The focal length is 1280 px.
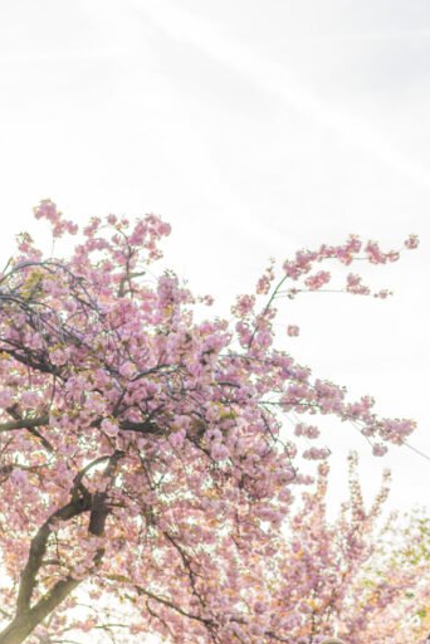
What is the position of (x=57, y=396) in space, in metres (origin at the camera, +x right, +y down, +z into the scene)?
(-1.55, 0.74, 12.65)

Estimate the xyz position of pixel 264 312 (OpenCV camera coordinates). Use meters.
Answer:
(0.52, -0.10, 13.50)

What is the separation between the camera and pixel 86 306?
12.7 metres

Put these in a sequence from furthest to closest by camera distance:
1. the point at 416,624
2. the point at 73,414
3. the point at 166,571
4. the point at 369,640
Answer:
the point at 416,624 > the point at 369,640 > the point at 166,571 > the point at 73,414

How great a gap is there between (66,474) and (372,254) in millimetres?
4117

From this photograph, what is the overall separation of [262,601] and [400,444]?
3613 mm

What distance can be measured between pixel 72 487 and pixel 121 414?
5.37 ft

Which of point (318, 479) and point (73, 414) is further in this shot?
point (318, 479)

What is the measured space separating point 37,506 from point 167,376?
12.6 feet

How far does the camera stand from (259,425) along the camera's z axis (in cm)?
1268

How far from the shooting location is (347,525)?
2247cm

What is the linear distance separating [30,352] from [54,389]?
16.8 inches

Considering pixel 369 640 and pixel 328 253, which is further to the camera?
pixel 369 640

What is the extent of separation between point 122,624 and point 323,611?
377 cm

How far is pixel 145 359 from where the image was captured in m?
12.5

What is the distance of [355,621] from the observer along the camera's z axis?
20818 millimetres

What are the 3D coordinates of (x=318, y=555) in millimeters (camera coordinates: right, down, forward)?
(1687, 3794, 20610)

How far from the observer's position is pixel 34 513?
51.6 feet

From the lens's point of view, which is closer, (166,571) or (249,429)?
(249,429)

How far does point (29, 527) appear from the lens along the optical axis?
1605cm

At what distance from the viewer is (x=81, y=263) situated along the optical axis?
547 inches

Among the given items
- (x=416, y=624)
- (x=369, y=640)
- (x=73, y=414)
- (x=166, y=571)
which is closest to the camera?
(x=73, y=414)

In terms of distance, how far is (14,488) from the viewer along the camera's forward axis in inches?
562
